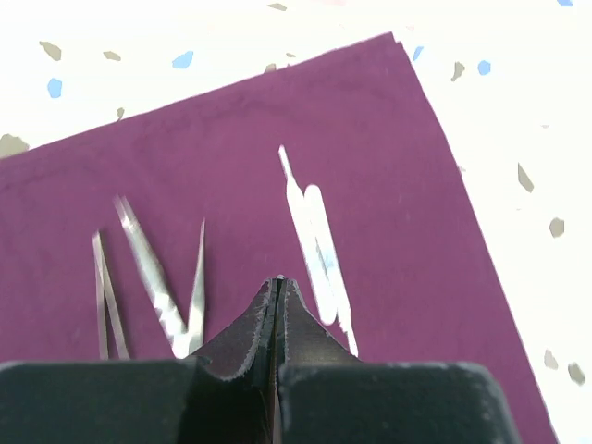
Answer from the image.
**Question:** What's the range from the camera to pixel (438, 395), in millimetres? Roughly is fine. Number only.
**Answer:** 32

**Question:** What's the range from the camera to pixel (559, 154), in millimetres? Roughly is fine. Number only.
**Answer:** 279

**Question:** What's the range from the camera to pixel (126, 272), in millimetres? Roughly is fine. Number only.
**Answer:** 241

**Question:** What's the range from the camera to pixel (225, 282), in millimetres? Roughly is fine. Number only.
**Answer:** 247

**Question:** What's the range from the camera to pixel (341, 257), in millimetres? Roughly is fine. Number only.
**Answer:** 256

**Question:** What's the range from the camera to pixel (395, 129), in millimetres? Roughly is fine. Number only.
**Answer:** 264

**Question:** What's the distance to pixel (521, 319) from the camera position, in millimetres? Roughly is fine. Number only.
**Answer:** 270

